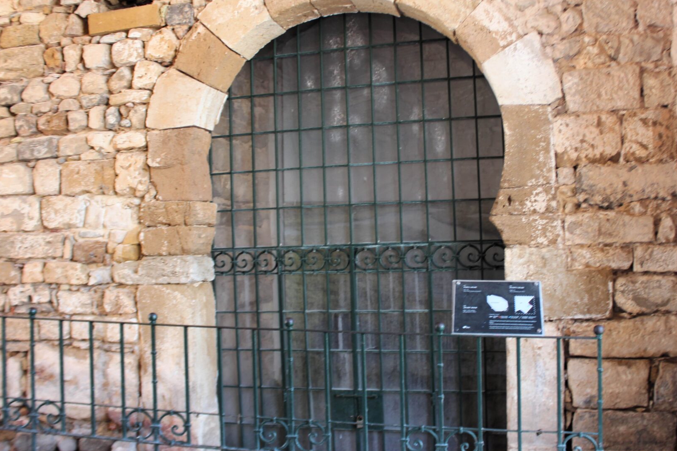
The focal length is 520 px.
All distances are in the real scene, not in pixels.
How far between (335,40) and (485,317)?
2276 millimetres

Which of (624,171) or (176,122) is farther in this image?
(176,122)

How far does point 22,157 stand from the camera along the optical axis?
3.90 metres

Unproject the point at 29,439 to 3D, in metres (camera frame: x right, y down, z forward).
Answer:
(-2.18, 1.51, 3.77)

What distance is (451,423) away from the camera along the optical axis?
3.53 m

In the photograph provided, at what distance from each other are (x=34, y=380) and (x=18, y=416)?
0.24m

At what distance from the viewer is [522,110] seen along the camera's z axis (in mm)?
3038

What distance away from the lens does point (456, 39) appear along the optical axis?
128 inches

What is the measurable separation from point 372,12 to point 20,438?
3.89 meters

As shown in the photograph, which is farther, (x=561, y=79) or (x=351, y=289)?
(x=351, y=289)

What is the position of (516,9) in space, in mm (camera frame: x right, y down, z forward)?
(1062, -1291, 3092)

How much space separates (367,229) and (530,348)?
1.35 meters

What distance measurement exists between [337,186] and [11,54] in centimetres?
261

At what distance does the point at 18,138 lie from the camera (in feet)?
12.9

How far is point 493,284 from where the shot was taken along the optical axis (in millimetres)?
2738

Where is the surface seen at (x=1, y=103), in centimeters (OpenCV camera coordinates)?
(-250, -90, 398)

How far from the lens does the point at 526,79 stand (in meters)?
3.04

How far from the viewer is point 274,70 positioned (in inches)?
151

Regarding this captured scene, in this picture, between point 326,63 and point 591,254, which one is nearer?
point 591,254

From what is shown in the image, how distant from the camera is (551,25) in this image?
120 inches

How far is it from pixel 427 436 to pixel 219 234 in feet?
6.84
